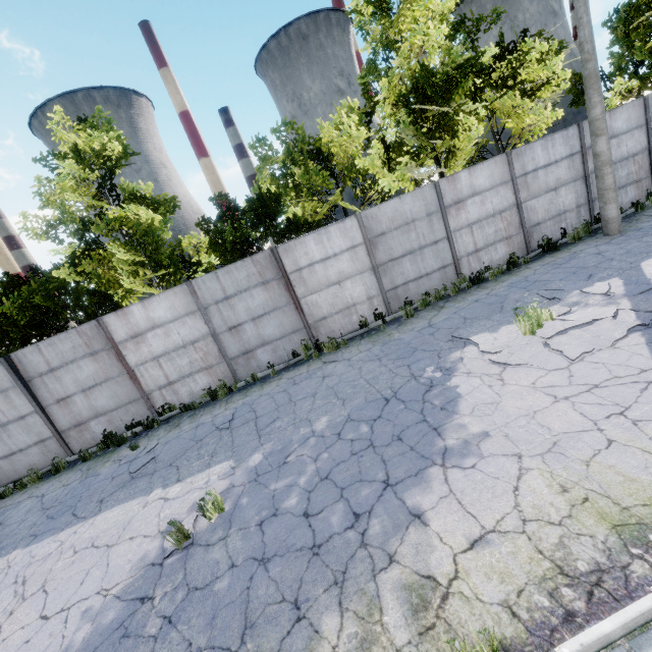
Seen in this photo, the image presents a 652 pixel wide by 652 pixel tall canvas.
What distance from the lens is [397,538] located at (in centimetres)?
392

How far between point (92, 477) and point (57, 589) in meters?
3.90

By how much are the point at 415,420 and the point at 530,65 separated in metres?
18.9

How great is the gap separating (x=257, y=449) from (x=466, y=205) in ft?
33.9

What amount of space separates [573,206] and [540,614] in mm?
13803

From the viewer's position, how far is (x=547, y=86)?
53.8 ft

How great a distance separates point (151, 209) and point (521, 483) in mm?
13353

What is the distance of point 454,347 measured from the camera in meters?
7.76

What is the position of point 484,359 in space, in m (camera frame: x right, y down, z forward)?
(3.32, 0.69, 6.83)

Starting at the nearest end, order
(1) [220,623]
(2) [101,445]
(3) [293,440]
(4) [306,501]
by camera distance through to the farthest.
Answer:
(1) [220,623] < (4) [306,501] < (3) [293,440] < (2) [101,445]

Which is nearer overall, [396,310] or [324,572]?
[324,572]

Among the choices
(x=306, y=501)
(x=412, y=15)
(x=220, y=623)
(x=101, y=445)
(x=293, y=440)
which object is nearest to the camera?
(x=220, y=623)

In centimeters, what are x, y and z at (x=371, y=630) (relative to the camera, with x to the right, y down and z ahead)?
(44, 295, 317)

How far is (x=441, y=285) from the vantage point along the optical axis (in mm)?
11812

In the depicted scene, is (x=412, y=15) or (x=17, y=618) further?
(x=412, y=15)

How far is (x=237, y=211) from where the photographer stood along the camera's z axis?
14.9 meters

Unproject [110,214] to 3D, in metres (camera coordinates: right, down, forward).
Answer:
(-7.61, -3.94, 11.51)

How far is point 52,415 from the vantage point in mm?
10352

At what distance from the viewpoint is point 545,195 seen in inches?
467

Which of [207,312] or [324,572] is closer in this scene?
[324,572]

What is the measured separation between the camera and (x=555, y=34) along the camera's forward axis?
76.8 metres

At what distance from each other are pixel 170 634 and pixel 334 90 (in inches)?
3420

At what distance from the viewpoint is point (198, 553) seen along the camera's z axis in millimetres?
4875
